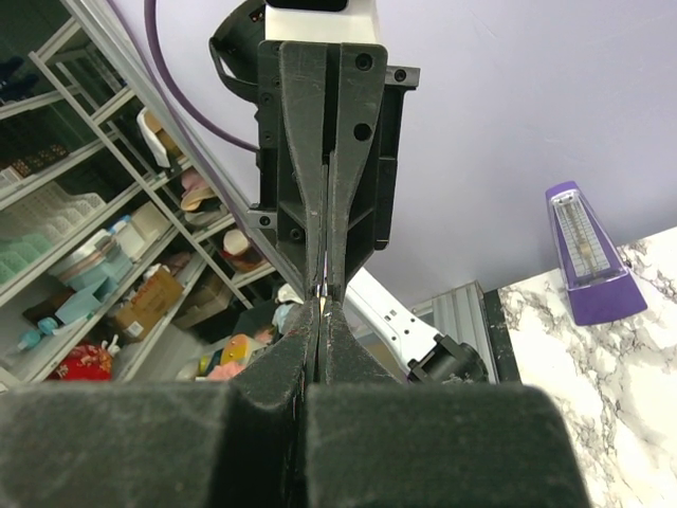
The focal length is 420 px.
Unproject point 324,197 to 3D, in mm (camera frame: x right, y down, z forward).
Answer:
(-7, -24, 171)

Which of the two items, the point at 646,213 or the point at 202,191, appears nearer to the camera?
the point at 646,213

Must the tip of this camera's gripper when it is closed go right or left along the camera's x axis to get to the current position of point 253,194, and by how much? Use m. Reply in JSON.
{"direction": "left", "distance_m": 0.153}

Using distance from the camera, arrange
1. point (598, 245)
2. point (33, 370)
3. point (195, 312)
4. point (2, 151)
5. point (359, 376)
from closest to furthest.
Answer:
1. point (359, 376)
2. point (598, 245)
3. point (33, 370)
4. point (2, 151)
5. point (195, 312)

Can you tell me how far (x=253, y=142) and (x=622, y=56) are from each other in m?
0.557

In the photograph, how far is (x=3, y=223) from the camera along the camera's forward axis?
1.949 metres

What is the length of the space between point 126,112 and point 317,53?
2.556 meters

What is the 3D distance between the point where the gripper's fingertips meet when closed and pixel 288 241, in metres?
0.073

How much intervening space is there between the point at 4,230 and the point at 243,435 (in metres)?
2.473

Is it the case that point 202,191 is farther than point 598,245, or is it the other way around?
point 202,191

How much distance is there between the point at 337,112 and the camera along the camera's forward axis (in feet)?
0.604

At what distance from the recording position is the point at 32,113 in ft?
7.472

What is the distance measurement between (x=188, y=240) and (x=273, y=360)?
2.611 meters

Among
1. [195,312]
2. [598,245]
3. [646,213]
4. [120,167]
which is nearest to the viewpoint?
[598,245]

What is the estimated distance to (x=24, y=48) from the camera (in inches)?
87.87

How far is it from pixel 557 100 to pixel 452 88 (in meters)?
0.155

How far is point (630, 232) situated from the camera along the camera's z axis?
703mm

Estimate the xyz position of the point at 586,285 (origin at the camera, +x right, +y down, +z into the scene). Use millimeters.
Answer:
(343, 40, 576)

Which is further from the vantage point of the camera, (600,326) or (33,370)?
(33,370)

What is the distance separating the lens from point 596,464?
461mm

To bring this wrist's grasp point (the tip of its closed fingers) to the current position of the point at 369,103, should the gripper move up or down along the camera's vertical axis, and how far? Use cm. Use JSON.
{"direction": "up", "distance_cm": 8.8}

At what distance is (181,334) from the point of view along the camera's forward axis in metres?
2.799

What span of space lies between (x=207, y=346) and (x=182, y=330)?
0.707 feet

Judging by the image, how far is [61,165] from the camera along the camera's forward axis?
2209 millimetres

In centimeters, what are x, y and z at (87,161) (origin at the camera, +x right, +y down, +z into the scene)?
(-152.0, -56.7, 245.9)

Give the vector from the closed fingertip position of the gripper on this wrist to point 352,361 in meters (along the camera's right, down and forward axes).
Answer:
(0.009, 0.003, -0.059)

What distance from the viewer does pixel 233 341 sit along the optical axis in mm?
2359
